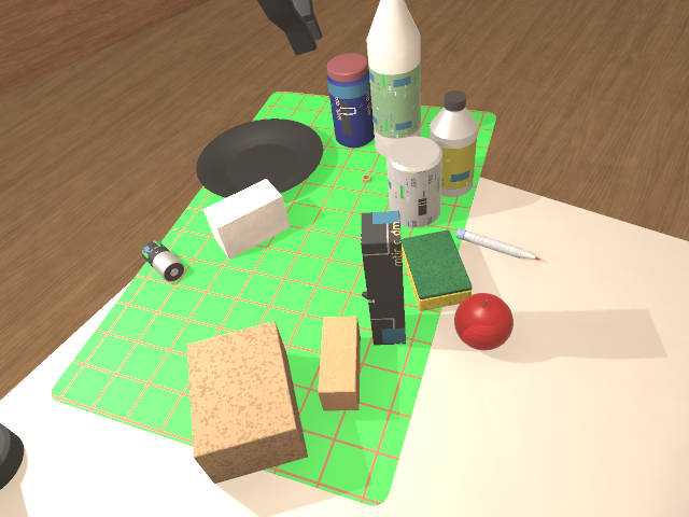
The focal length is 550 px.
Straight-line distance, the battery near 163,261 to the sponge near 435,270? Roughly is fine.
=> 368 millimetres
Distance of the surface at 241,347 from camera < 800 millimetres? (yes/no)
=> Yes
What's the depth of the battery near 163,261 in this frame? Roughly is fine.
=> 746 millimetres
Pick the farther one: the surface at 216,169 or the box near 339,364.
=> The surface at 216,169
